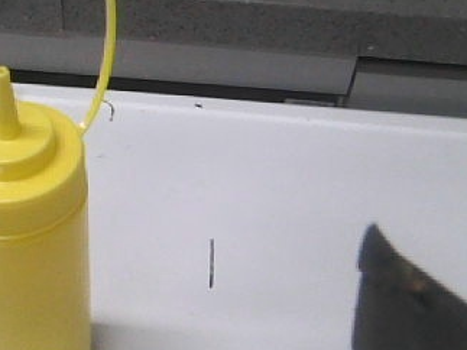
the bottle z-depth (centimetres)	26.3
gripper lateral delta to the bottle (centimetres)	4.9 to the left
